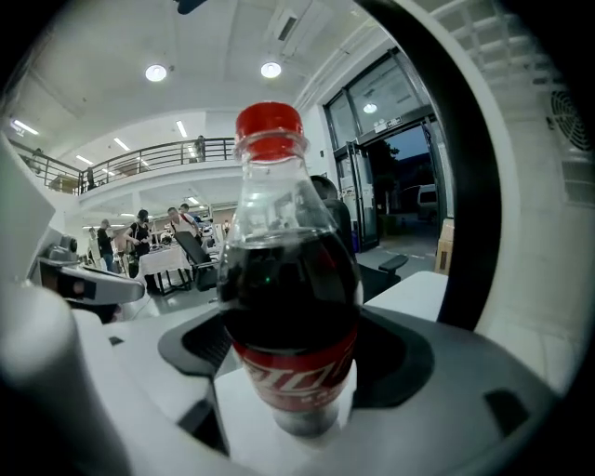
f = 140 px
Compute the depth of the spot at (371,256) in camera coordinates.
Answer: Around 2.66 metres
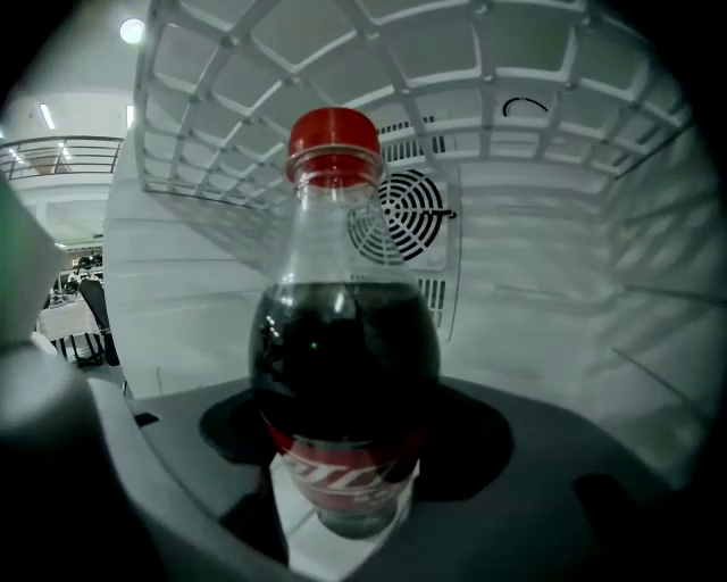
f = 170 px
Compute the depth of the spot at (220,185) in camera coordinates.
Answer: Around 0.12 metres
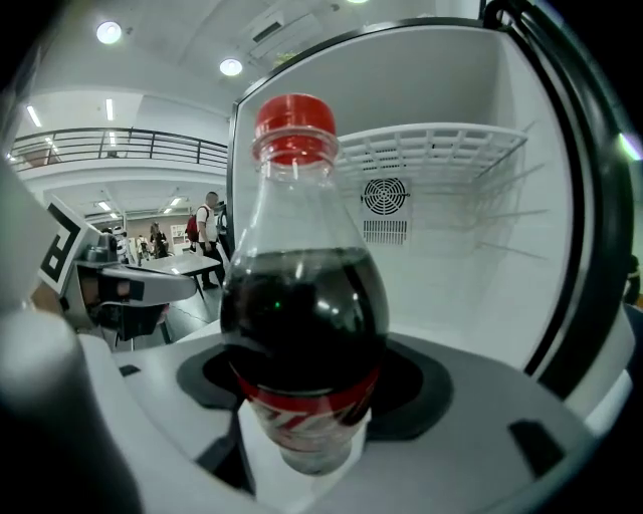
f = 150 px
Compute the depth of the spot at (176,311) in camera coordinates.
Answer: Around 1.66 metres
